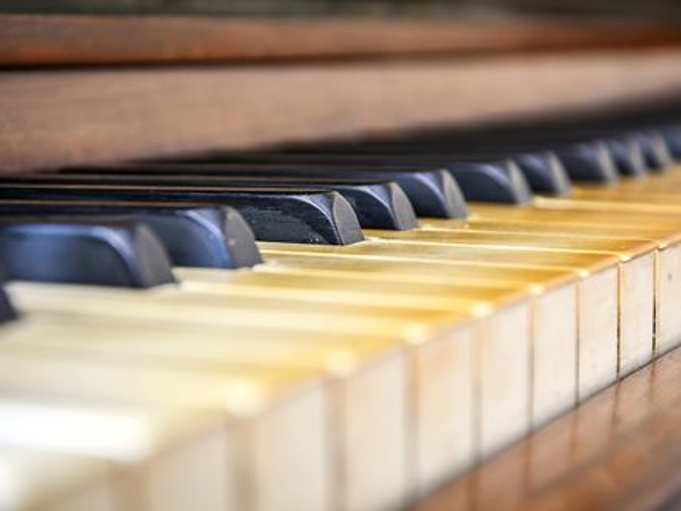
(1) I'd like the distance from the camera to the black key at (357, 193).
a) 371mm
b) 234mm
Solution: a)
